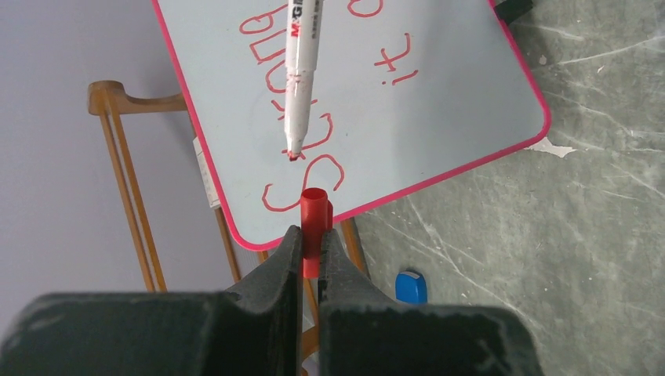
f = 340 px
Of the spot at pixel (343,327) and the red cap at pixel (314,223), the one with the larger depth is the red cap at pixel (314,223).
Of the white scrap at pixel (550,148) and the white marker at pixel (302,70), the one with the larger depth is the white scrap.
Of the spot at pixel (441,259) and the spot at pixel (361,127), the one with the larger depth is the spot at pixel (441,259).
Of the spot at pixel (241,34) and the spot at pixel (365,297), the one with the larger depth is the spot at pixel (241,34).
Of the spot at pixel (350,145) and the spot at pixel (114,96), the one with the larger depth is the spot at pixel (114,96).
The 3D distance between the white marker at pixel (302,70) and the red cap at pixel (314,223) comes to 2.4 inches.
